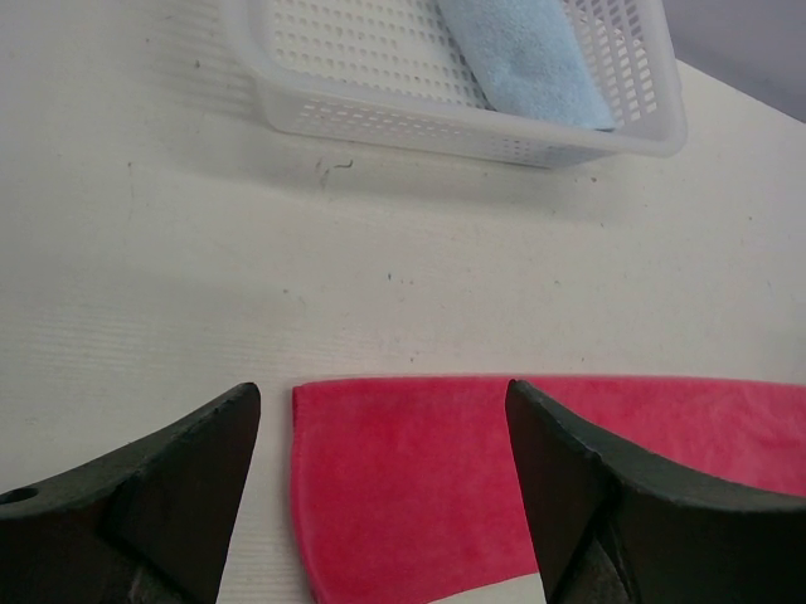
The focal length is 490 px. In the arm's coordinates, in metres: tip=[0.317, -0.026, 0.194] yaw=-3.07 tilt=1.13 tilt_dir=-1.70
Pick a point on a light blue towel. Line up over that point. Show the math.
Light blue towel: pixel (522, 50)
Where the gripper would land: (282, 410)
Gap right in the image ≈ 0.157 m
Gap up in the image ≈ 0.277 m
Image right, in the arm's axes = (cos(yaw), sin(yaw)) = (cos(-3.07), sin(-3.07)) = (-0.997, -0.072)
Image up, in the arm's axes = (-sin(yaw), cos(yaw)) = (0.072, -0.997)
Move = gap right * image right + gap up * image up = 0.157 * (-0.997, -0.072) + 0.277 * (0.072, -0.997) = (-0.137, -0.287) m
Target = tip + move = (0.317, -0.026) + (-0.137, -0.287) = (0.180, -0.313) m
Distance to move = sqrt((-0.137)^2 + (-0.287)^2) = 0.318 m
Lined up before the move (within 0.02 m)? 0.318 >= 0.02, so no
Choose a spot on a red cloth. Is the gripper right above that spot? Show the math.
Red cloth: pixel (407, 508)
Where the gripper would land: (282, 410)
Gap right in the image ≈ 0.085 m
Gap up in the image ≈ -0.063 m
Image right, in the arm's axes = (cos(yaw), sin(yaw)) = (cos(-3.07), sin(-3.07)) = (-0.997, -0.072)
Image up, in the arm's axes = (-sin(yaw), cos(yaw)) = (0.072, -0.997)
Move = gap right * image right + gap up * image up = 0.085 * (-0.997, -0.072) + (-0.063) * (0.072, -0.997) = (-0.089, 0.057) m
Target = tip + move = (0.317, -0.026) + (-0.089, 0.057) = (0.228, 0.031) m
Distance to move = sqrt((-0.089)^2 + 0.057^2) = 0.106 m
Lined up (within 0.02 m)? 0.106 >= 0.02, so no
